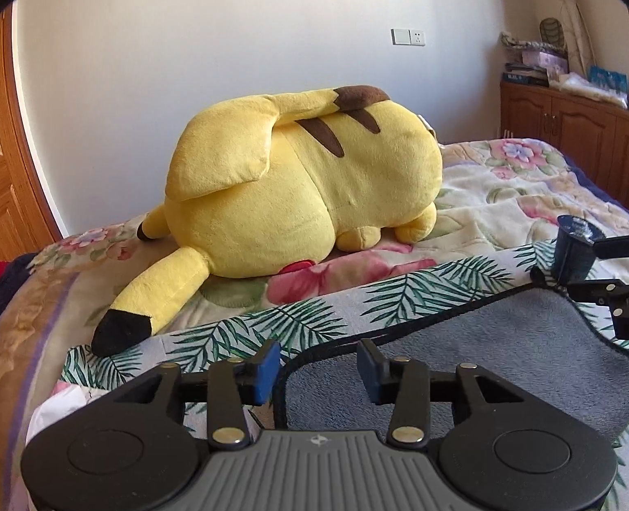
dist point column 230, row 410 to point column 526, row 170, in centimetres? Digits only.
78
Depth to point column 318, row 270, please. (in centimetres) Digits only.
36
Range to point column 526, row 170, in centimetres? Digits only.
58
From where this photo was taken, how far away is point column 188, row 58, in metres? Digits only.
1.00
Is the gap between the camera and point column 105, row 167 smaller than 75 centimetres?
No.
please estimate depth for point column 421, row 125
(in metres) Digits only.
0.36
